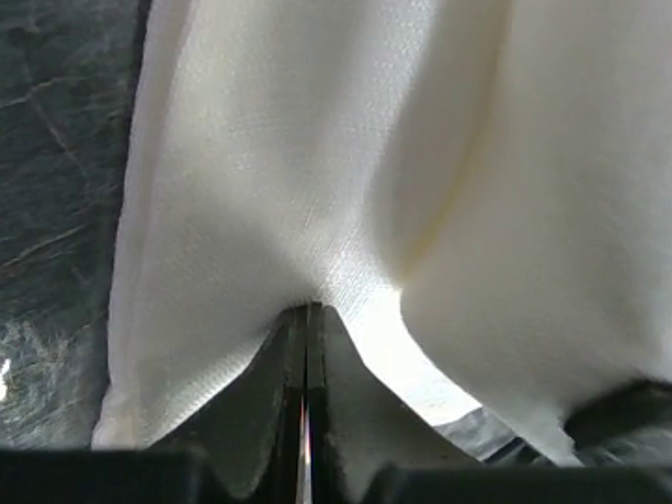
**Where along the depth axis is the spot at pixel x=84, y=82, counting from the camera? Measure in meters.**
0.082

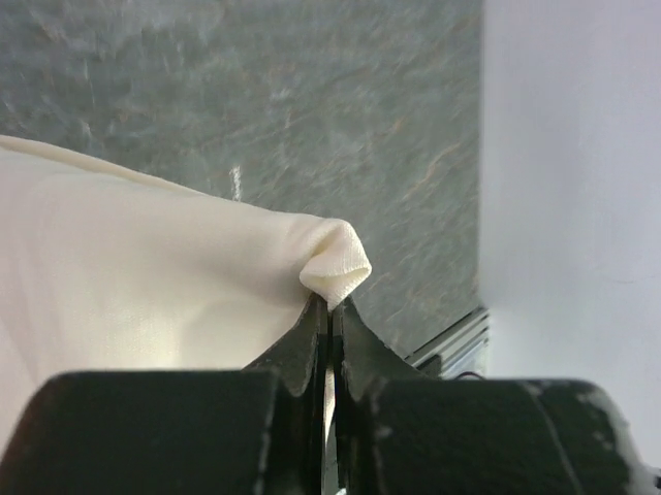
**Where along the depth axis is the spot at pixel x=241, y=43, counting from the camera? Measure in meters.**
0.377

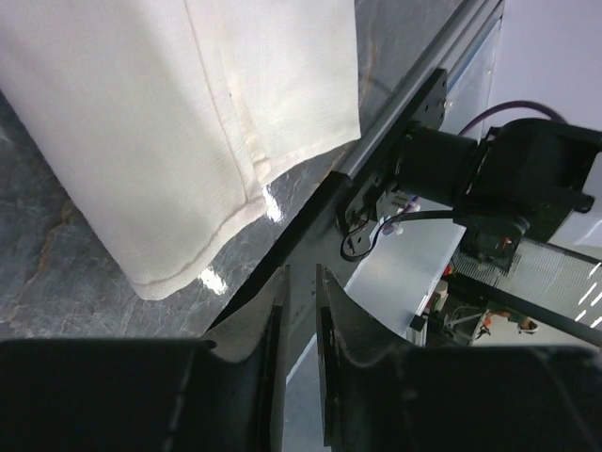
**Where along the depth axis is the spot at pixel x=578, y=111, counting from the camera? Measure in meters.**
0.518

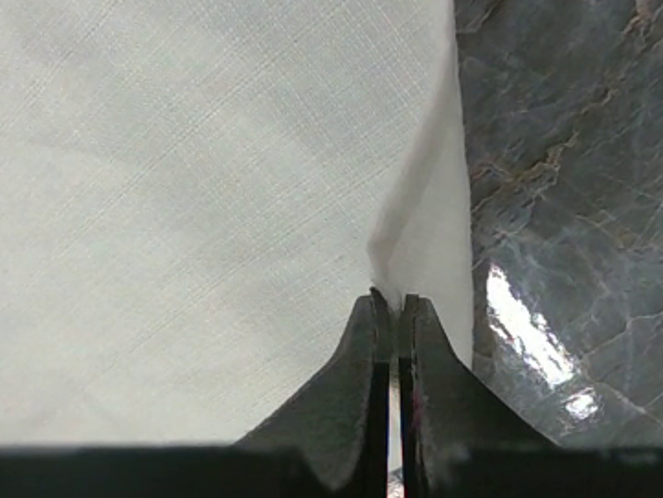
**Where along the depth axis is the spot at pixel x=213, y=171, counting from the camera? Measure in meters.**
0.201

